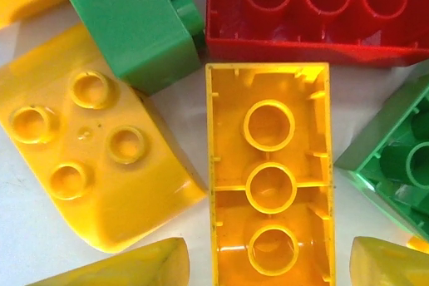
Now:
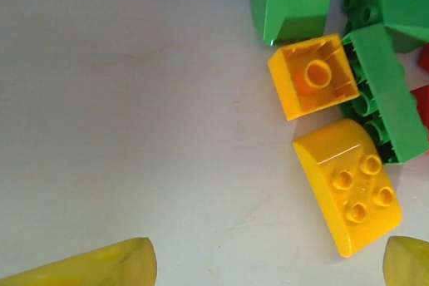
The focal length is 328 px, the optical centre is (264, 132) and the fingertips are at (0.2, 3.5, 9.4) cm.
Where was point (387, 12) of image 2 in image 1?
out of view
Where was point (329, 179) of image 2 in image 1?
[8, 126]
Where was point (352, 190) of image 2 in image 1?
[65, 142]
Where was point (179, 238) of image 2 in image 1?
out of view
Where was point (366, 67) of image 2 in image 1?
out of view
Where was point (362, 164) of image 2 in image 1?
[71, 91]
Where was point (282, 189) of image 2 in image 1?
[1, 155]
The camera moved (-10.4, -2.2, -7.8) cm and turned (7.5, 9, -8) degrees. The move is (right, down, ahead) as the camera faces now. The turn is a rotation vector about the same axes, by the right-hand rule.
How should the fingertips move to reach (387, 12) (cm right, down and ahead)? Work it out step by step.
Same point in image 1: out of view, so can't triangulate
Depth by eye ≈ 15.3 cm
Right of the camera = (x − centre x) × depth / focal length = (387 − 264) × 15.3 / 328 = 5.7 cm
Down from the camera = (y − centre y) × depth / focal length = (12 − 132) × 15.3 / 328 = -5.6 cm
From the fingertips = (right, down, depth) − fingertips = (5.7, -5.6, 15.3) − (0.2, 3.5, 9.4) = (5.5, -9.1, 5.9) cm
Between the fingers? no
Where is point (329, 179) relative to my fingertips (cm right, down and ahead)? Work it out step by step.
Same point in image 1: (8, 126)
Lens distortion: small
Corrected for the turn = (8, 126) rotated by (-7.5, -9, 8) degrees = (-86, 126)
Parallax in x = -86 − 329 = -415 px
Pixels from centre = -86 − 264 = -350 px
Depth = (focal length × move right − pixels from centre × move ahead) / parallax = (328 × (-10.4) − (-350) × (-7.8)) / (-415) = (-3411.2 − 2730) / (-415) = -6141.2 / (-415) = 14.8 cm
Right of the camera = (x − centre x) × depth / focal length = (329 − 264) × 14.8 / 328 = 2.9 cm
Down from the camera = (y − centre y) × depth / focal length = (179 − 132) × 14.8 / 328 = 2.1 cm
From the fingertips = (right, down, depth) − fingertips = (2.9, 2.1, 14.8) − (0.2, 3.5, 9.4) = (2.7, -1.4, 5.4) cm
Between the fingers? no
